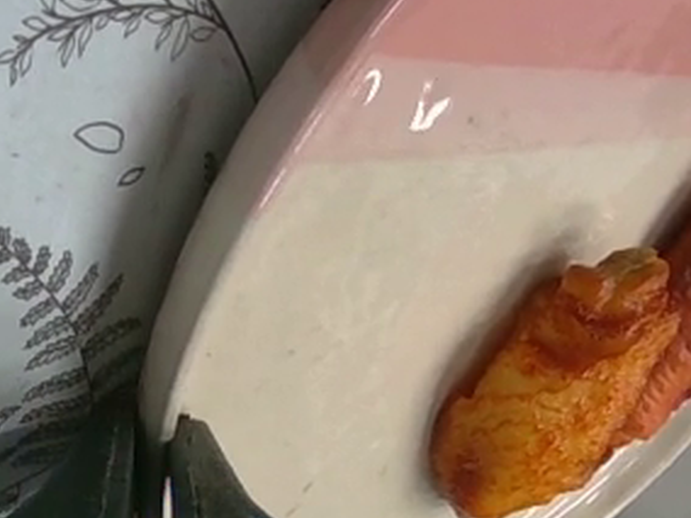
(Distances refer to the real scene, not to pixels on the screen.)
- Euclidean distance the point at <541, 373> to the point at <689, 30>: 7.2 cm
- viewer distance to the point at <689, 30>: 20.0 cm
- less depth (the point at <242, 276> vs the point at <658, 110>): the point at <242, 276>
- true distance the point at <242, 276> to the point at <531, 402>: 8.5 cm
